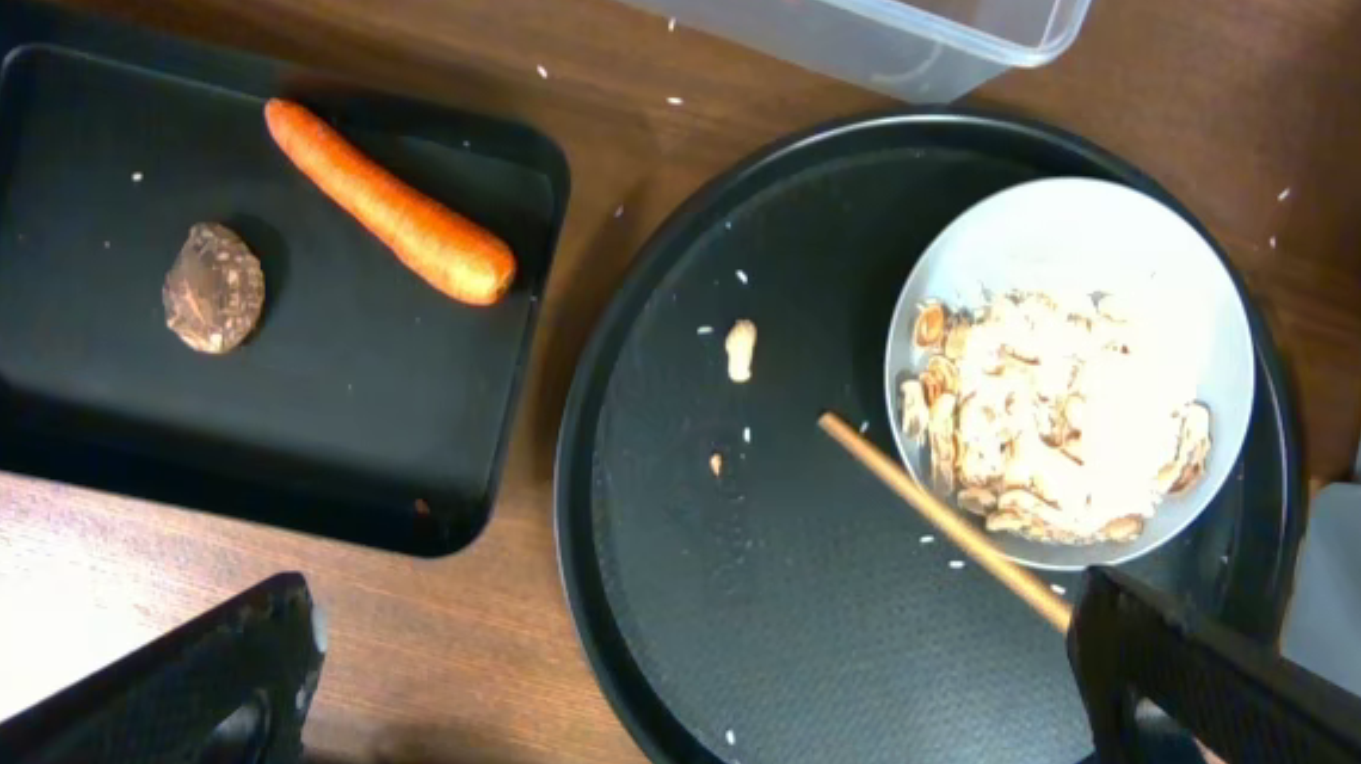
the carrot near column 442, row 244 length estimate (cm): 12.9
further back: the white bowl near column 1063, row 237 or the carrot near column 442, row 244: white bowl
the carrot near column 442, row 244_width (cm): 2.6
